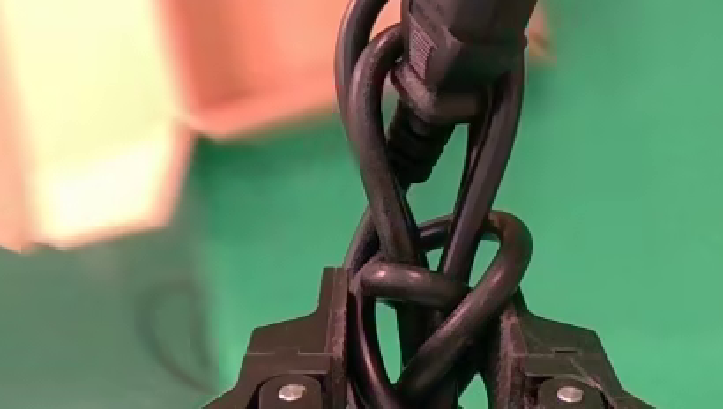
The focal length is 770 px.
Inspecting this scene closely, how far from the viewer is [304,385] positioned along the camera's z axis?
11.8cm

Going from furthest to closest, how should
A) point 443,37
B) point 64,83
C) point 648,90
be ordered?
point 64,83 > point 648,90 > point 443,37

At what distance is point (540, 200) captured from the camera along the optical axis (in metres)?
0.388

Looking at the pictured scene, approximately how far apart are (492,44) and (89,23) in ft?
1.299

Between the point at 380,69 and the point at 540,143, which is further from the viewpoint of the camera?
the point at 540,143

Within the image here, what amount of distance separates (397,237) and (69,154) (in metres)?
0.391

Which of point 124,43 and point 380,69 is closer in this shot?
point 380,69

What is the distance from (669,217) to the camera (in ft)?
1.208

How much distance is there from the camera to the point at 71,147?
491mm

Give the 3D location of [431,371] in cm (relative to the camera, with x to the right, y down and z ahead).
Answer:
(1.3, 3.2, 14.3)

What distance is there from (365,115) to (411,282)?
34mm

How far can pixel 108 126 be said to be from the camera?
47.5 centimetres

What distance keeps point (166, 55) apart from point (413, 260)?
0.320 meters

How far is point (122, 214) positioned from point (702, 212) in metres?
0.322

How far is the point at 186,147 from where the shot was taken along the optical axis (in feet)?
1.465

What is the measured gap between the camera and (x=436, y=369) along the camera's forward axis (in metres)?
0.143

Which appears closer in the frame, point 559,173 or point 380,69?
point 380,69

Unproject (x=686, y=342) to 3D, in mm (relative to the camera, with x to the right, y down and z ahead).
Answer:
(159, 68, 366)

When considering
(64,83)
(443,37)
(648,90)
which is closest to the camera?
(443,37)

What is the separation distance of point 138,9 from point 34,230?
16.4 cm

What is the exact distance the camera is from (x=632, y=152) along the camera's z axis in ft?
1.227

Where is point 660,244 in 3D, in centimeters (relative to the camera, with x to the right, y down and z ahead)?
(14.5, 2.0, 37.0)

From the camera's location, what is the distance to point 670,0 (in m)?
0.369
